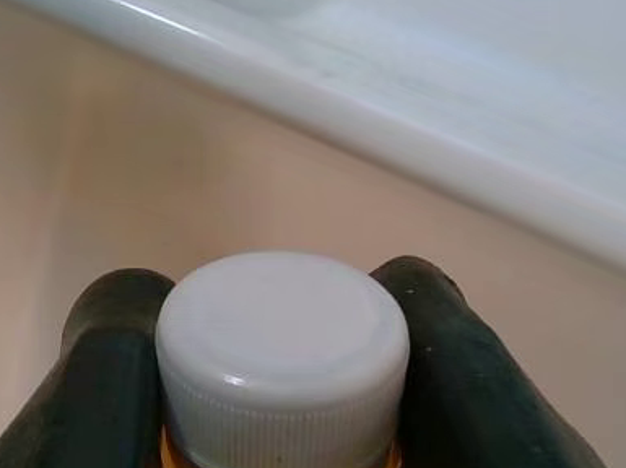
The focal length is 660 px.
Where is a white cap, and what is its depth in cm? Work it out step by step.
Position in the image: (282, 345)
Opposite edges: (159, 365), (396, 405)
Span in pixels = sqrt((396 - 159)^2 + (405 - 365)^2) = 240 px
Actual span ≈ 2.5 cm
Depth = focal length * actual span / span in pixels = 660 * 2.5 / 240 = 6.9 cm
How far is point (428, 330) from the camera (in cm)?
7.2
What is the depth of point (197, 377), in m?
0.065
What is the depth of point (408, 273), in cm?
8.4
